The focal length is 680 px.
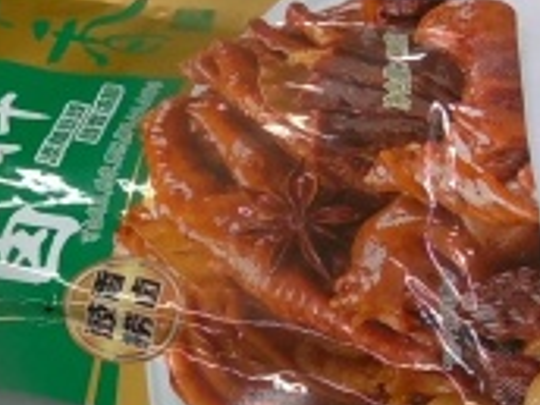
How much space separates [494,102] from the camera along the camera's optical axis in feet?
0.655

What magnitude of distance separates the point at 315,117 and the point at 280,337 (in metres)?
0.069

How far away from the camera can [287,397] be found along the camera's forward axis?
0.133m

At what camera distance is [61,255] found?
14.8cm

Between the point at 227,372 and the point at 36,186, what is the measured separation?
66 mm

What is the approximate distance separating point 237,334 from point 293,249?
0.025 meters

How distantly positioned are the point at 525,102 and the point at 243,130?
89mm

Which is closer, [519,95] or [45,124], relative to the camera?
[45,124]

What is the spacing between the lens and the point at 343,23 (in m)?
0.223

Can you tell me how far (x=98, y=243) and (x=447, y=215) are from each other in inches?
3.24

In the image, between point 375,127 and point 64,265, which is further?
point 375,127

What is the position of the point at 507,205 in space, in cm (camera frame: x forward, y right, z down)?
(17.3, 5.7, 0.1)

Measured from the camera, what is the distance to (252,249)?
0.153 meters

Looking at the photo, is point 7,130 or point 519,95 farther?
point 519,95

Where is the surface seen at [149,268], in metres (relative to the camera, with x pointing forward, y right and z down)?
(0.148, -0.027, 0.015)

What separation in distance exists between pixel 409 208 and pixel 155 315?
0.218ft

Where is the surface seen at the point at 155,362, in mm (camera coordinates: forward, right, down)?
(135, -23, 32)

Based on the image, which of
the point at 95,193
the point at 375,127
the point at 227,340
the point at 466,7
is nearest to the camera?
the point at 227,340

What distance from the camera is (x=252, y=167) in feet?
0.560

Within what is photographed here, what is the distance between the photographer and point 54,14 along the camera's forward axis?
22.2cm

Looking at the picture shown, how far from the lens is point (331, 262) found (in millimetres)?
153

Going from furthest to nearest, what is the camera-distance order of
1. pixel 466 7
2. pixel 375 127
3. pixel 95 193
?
pixel 466 7 > pixel 375 127 > pixel 95 193

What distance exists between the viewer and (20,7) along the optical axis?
0.223 metres
